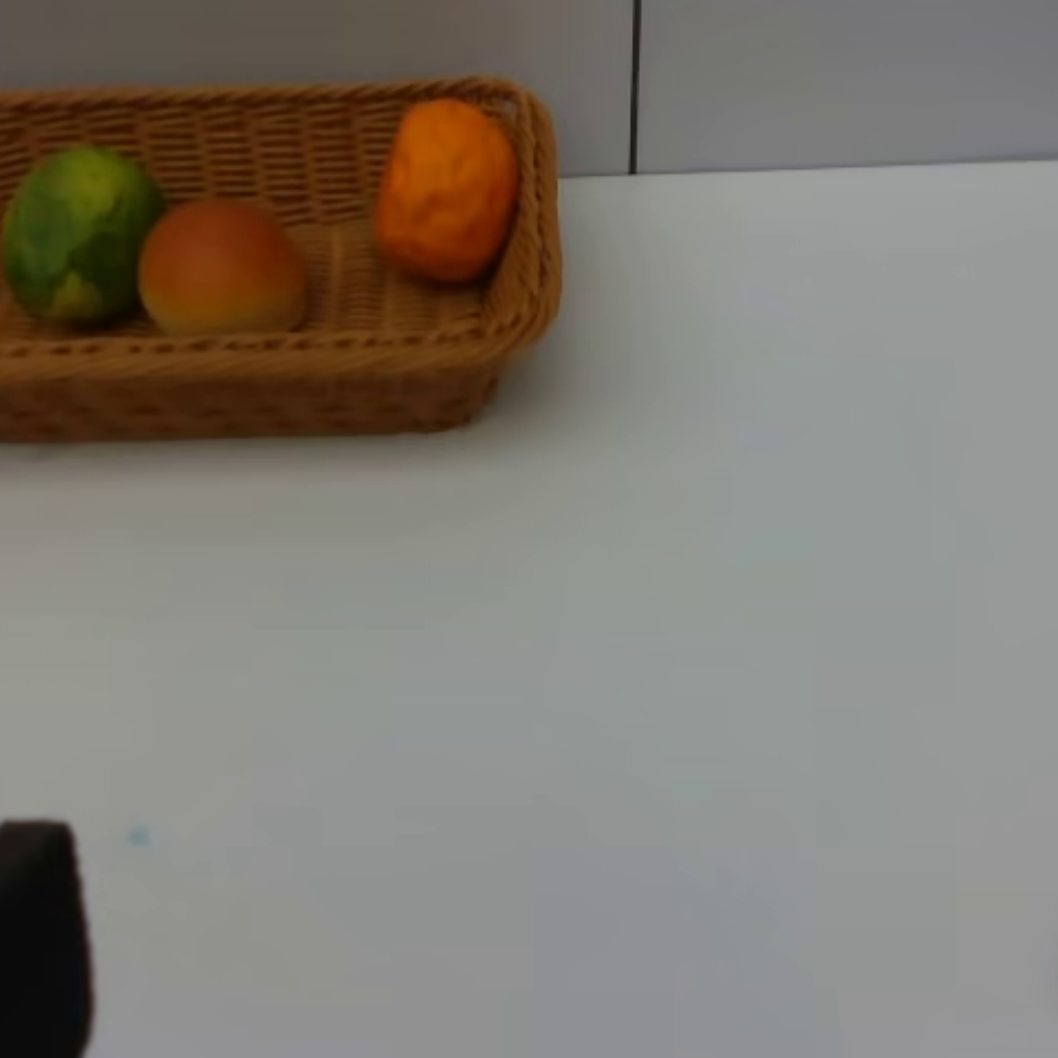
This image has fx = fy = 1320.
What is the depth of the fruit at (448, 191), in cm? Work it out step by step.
Physical size ~ 7.4 cm
Edge pixels: (427, 278), (470, 105)
Apparent size = sqrt((470 - 427)**2 + (278 - 105)**2) = 178 px
Depth = focal length * physical size / apparent size = 1320 * 7.4 / 178 = 54.9 cm
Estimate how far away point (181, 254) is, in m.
0.532
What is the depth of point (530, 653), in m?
0.469
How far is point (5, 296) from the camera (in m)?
0.603
